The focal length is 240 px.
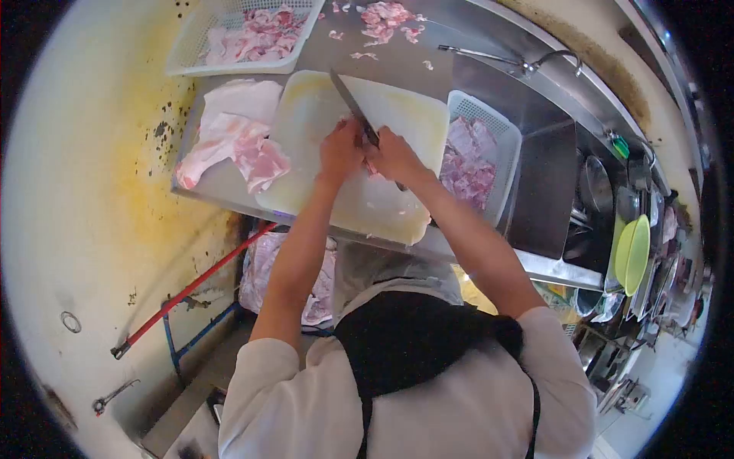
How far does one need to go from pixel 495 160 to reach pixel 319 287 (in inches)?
40.88

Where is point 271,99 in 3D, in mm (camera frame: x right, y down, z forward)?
(-211, -297, 484)

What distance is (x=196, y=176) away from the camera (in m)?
0.51

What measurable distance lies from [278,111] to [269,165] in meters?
0.14

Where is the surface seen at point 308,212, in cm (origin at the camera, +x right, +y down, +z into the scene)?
(-8.4, -1.7, 38.7)

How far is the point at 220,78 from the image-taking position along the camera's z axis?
48.3 centimetres

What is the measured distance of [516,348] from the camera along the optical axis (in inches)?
7.50

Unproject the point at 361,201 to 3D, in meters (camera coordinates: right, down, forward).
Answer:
(0.005, -0.044, 0.494)

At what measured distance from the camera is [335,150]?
0.42 metres

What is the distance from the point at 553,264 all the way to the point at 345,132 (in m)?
0.71

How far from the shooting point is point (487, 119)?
75.1 cm

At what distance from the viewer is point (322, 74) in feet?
1.55

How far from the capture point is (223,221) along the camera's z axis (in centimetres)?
101.3

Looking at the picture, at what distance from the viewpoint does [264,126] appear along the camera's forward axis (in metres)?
0.49

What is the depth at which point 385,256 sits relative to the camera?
58.6 cm
